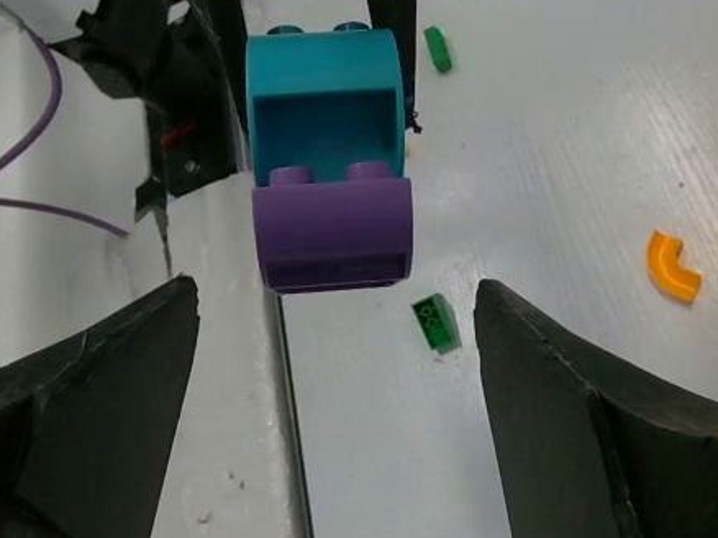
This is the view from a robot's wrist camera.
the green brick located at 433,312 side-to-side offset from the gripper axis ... right by 2.1 in
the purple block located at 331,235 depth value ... 5.0 in
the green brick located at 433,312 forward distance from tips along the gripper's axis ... 5.2 in
